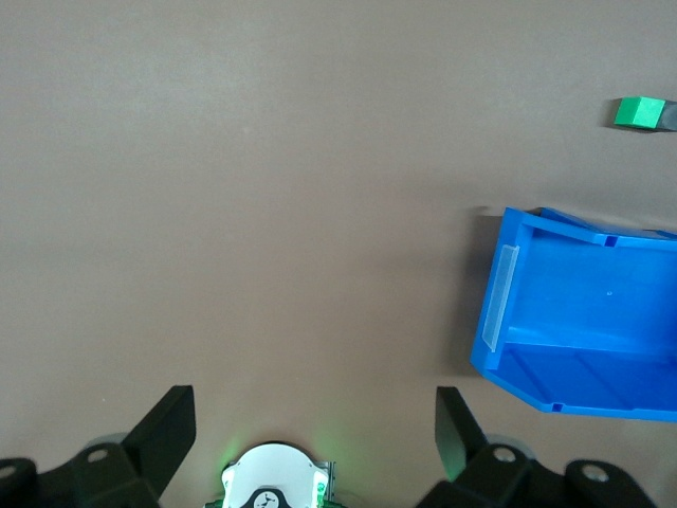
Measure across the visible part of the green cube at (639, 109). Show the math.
Physical size: about 3.7 cm
Edges: (637, 127), (642, 96)
Apparent size = sqrt((642 - 637)^2 + (127 - 96)^2) = 31 px
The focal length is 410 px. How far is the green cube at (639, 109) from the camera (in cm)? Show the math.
Depth = focal length * physical size / apparent size = 410 * 3.7 / 31 = 48.9 cm
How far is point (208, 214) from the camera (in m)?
0.585
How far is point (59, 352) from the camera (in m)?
0.651
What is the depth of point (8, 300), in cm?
62.2
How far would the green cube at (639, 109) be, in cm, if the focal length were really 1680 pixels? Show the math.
Depth = focal length * physical size / apparent size = 1680 * 3.7 / 31 = 200.5 cm
